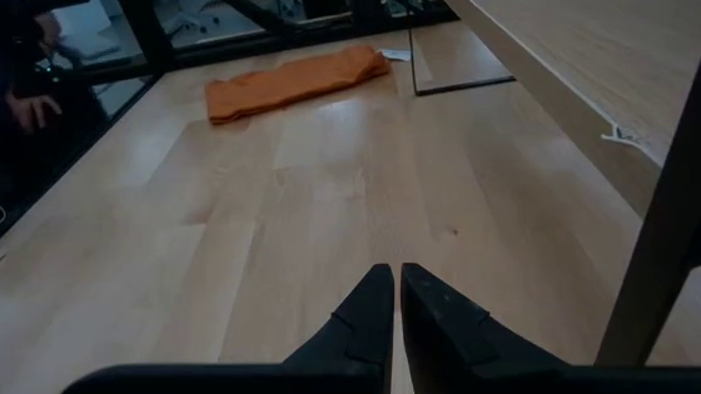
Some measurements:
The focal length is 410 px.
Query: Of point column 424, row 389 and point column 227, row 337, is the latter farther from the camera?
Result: yes
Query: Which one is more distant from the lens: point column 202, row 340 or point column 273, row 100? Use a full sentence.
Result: From the camera's viewpoint, the farther of point column 202, row 340 and point column 273, row 100 is point column 273, row 100.
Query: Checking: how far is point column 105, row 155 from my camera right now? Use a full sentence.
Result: The distance between the lens and point column 105, row 155 is 0.473 m.
